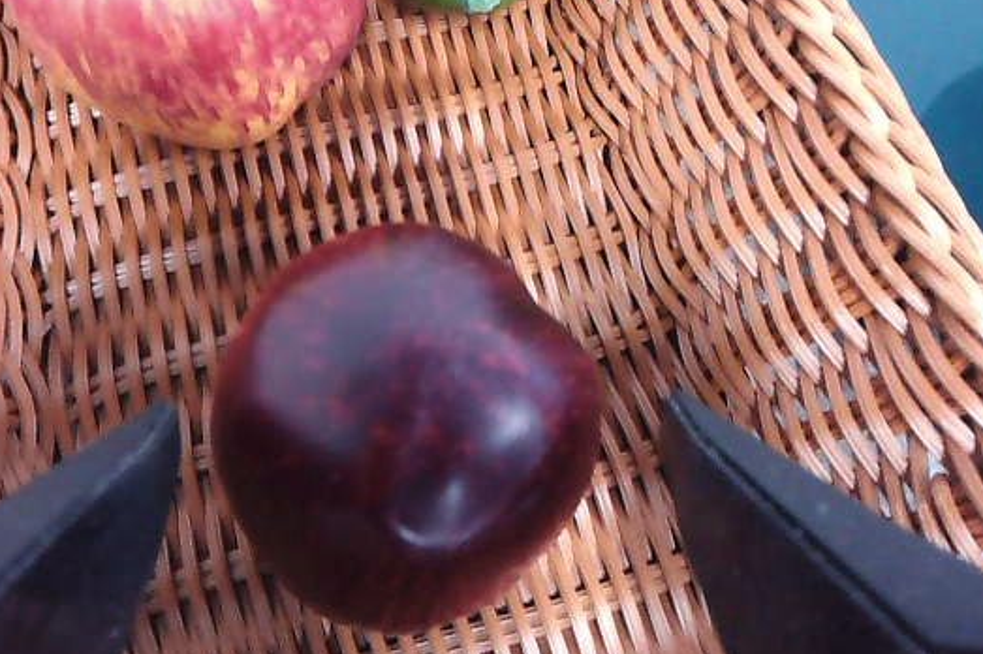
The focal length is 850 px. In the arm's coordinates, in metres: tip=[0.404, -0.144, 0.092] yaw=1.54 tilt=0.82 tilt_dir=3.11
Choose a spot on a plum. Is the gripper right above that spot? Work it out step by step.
Plum: at (406, 425)
Going straight down, the gripper lands at: (430, 420)
Error right in the picture ≈ -0.003 m
Error up in the picture ≈ -0.003 m
Picture right, in the arm's axes = (cos(yaw), sin(yaw)) = (cos(1.54), sin(1.54)) = (0.031, 1.000)
Picture up, in the arm's axes = (-sin(yaw), cos(yaw)) = (-1.000, 0.031)
Move = error right · picture right + error up · picture up = -0.003 · (0.031, 1.000) + (-0.003) · (-1.000, 0.031) = (0.003, -0.003) m
Target = tip + move = (0.404, -0.144) + (0.003, -0.003) = (0.407, -0.147) m
Distance to move = √(0.003² + (-0.003)²) = 0.004 m
Lined up (within 0.02 m)? 0.004 < 0.02, so yes
